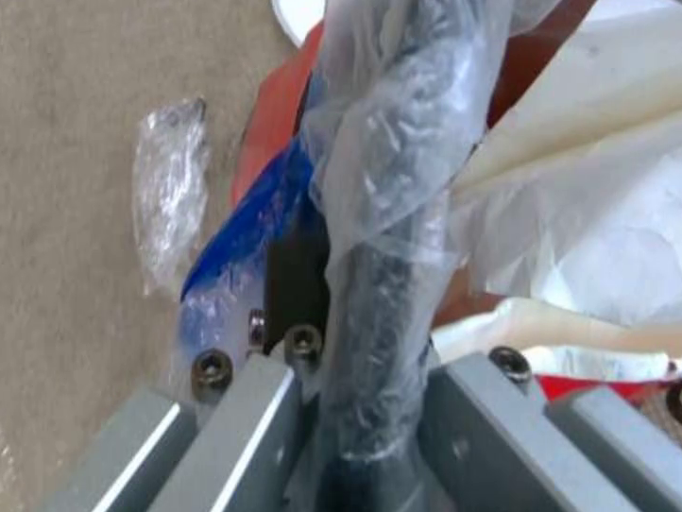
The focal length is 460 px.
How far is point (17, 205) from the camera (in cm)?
40.2
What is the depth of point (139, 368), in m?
0.434
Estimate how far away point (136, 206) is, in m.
0.422
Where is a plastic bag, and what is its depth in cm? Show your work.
Position in the image: (170, 154)
Edges: (133, 196), (207, 197)
Size in the image = sqrt((207 - 133)^2 + (197 - 196)^2) = 74 px
True size ≈ 6.7 cm
Distance = focal length * true size / size in the image = 460 * 6.7 / 74 = 41.6 cm
